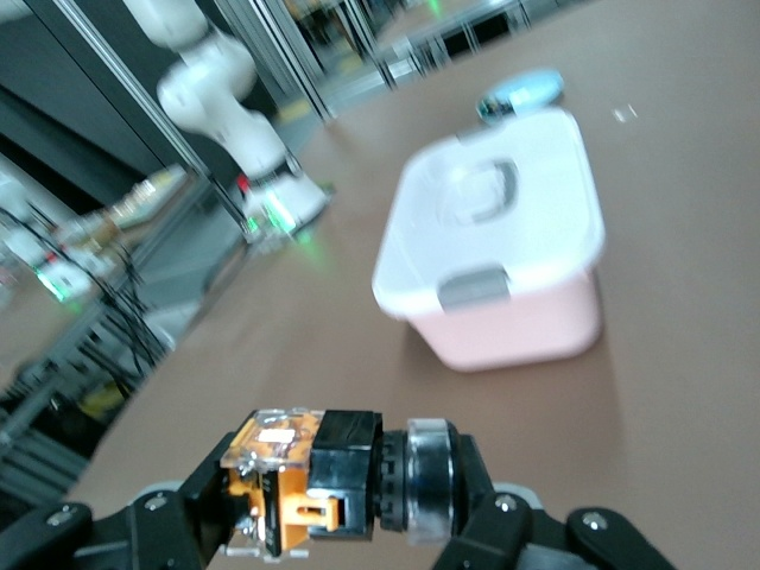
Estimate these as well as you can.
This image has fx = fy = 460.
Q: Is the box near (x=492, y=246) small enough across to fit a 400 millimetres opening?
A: Yes.
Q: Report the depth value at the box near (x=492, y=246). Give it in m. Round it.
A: About 0.49 metres.
